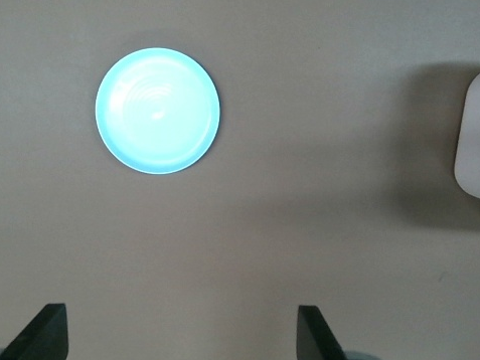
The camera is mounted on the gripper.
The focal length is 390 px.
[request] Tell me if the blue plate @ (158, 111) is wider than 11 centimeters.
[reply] yes
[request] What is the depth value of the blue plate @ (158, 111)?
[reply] The camera is 23.4 inches from the blue plate @ (158, 111).
